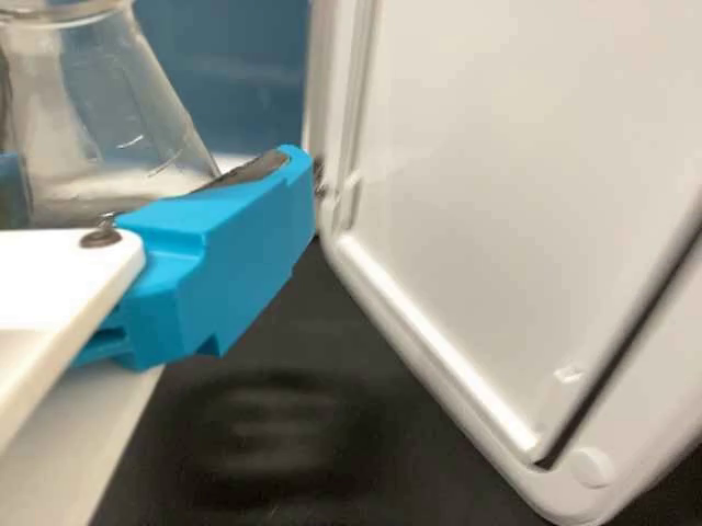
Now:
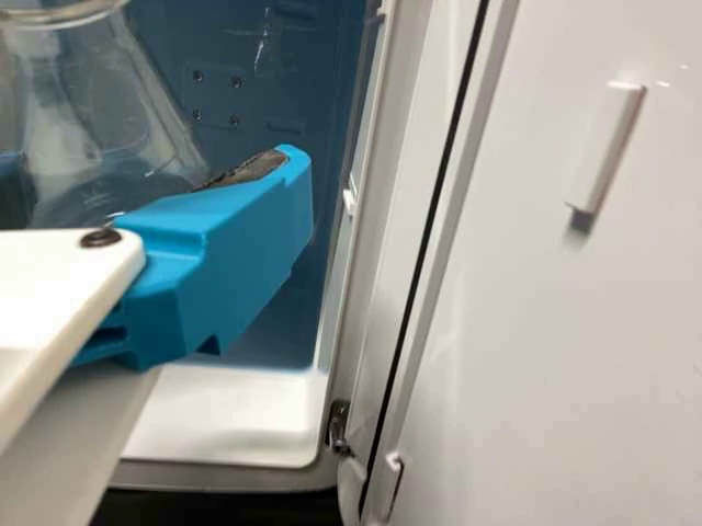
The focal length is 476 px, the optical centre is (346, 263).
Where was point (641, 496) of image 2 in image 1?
[473, 116]
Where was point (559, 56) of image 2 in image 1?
out of view
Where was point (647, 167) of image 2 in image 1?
out of view
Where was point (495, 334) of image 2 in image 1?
[407, 50]
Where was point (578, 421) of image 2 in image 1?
[447, 86]
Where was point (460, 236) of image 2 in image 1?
out of view
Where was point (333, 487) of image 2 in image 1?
[320, 232]
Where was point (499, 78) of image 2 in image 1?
out of view
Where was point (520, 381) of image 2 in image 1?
[420, 77]
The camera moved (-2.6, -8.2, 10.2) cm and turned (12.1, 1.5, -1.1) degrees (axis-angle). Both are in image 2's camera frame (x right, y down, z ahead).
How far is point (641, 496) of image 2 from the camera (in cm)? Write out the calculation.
In image 1: (473, 116)
Lens distortion: small
Without the rotation = (473, 116) rotated by (-12.1, -1.5, 1.1) degrees = (457, 224)
Parallax in y = 224 − 496 = -272 px
Pixels from centre = 224 − 263 = -39 px
Depth = (focal length × move down − pixels from centre × move ahead) ÷ parallax = (476 × (-8.2) − (-39) × 10.2) ÷ (-272) = (-3903.2 − (-397.8)) ÷ (-272) = -3505.4 ÷ (-272) = 12.9 cm
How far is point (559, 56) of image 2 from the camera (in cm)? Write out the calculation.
In image 1: out of view, so can't triangulate
Depth ≈ 14.1 cm
